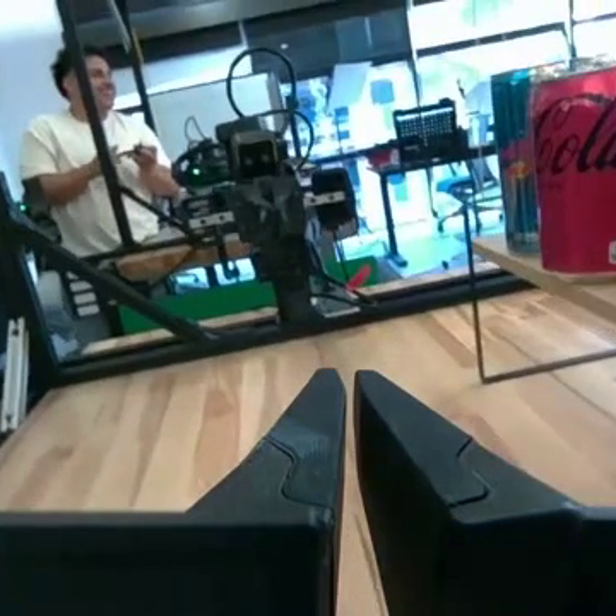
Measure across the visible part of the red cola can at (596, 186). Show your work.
Real size: about 12.3 cm
Edge pixels: (588, 61), (603, 278)
Size in the image = sqrt((603 - 588)^2 + (278 - 61)^2) = 218 px
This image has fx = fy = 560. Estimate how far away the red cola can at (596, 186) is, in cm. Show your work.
Distance = focal length * real size / size in the image = 560 * 12.3 / 218 = 31.6 cm
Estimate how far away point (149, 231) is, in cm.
210.0
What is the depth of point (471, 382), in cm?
56.1
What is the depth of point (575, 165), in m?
0.315
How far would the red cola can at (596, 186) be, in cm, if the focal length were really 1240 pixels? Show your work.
Distance = focal length * real size / size in the image = 1240 * 12.3 / 218 = 70.0 cm
